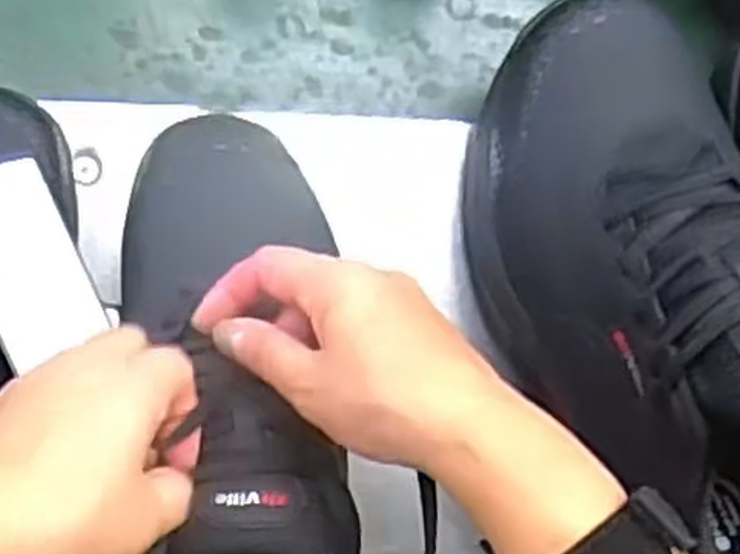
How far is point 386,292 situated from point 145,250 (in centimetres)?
14.0

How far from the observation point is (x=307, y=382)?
37.0 cm

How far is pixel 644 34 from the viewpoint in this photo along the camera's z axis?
0.496 meters

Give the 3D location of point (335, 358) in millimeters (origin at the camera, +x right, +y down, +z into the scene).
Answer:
(-12, 29, 367)

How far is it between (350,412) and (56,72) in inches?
11.02

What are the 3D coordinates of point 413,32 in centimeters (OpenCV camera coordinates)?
(2.0, -12.4, 57.7)

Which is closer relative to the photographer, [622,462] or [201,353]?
[201,353]

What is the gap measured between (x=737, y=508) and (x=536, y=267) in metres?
0.151

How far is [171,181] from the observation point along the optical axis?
46.6 cm

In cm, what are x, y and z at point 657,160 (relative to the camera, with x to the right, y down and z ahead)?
(12.1, -4.7, 47.9)

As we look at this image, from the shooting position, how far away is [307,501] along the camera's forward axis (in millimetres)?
388

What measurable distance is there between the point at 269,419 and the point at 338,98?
0.727 feet

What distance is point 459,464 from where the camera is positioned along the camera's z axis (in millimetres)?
335

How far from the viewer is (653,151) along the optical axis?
0.481 meters

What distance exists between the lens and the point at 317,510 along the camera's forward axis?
38.6 centimetres

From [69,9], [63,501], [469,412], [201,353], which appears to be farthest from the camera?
[69,9]

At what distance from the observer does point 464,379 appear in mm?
362

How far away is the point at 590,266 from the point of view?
1.562 ft

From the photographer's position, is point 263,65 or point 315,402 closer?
point 315,402

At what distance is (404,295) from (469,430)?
0.061 meters

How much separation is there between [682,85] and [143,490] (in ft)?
1.007

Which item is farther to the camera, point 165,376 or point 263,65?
point 263,65

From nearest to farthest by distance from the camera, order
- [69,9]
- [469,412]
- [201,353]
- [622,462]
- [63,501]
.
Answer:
[63,501] → [469,412] → [201,353] → [622,462] → [69,9]
